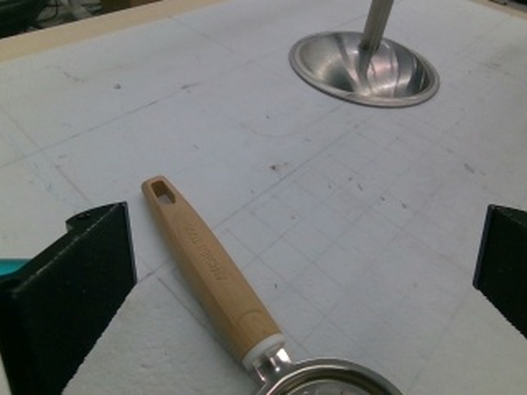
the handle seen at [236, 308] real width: 0.02 meters
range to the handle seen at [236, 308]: 0.15 meters
